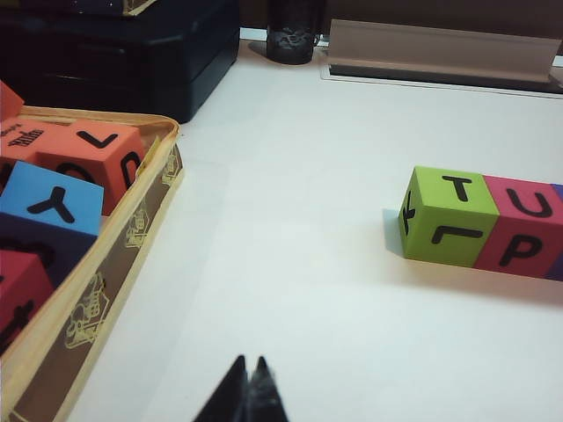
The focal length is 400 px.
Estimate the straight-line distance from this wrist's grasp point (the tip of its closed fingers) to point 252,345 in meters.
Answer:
0.145

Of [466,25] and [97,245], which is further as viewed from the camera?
[466,25]

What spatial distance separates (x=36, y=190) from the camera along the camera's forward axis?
23.1cm

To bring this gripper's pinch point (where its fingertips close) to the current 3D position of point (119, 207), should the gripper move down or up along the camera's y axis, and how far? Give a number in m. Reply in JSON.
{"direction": "up", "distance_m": 0.041}

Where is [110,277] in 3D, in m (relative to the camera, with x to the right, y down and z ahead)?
(-0.106, 0.039, 0.238)

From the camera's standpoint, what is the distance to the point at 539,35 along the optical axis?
2.150ft

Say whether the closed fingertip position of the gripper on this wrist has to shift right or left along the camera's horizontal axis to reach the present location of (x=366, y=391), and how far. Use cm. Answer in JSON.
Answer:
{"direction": "right", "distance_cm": 5.1}

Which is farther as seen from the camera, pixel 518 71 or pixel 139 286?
pixel 518 71

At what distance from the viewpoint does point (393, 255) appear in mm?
301

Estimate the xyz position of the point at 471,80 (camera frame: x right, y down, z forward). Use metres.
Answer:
(0.281, -0.203, 0.618)

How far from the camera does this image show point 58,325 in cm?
18.5

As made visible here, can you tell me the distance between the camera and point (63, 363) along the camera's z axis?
0.645 ft

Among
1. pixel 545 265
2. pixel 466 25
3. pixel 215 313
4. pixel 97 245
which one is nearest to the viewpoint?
pixel 97 245

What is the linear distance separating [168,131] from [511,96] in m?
0.497

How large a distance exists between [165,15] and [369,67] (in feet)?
1.081

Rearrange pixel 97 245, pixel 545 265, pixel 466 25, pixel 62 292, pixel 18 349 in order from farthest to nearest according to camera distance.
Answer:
pixel 466 25 → pixel 545 265 → pixel 97 245 → pixel 62 292 → pixel 18 349

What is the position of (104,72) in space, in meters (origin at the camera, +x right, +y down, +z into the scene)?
(-0.177, -0.134, 0.385)

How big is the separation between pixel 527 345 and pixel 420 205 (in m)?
0.107

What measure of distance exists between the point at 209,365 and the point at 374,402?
0.298 ft

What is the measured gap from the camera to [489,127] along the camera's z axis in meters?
0.489

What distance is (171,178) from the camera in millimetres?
339

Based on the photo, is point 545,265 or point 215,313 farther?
point 545,265

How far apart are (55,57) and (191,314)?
298mm

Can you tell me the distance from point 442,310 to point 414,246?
1.88 inches

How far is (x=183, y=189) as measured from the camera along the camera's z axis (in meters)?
0.348

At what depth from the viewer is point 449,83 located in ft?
1.977

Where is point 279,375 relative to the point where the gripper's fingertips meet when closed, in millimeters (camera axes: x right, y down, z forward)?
(4, 52, 125)
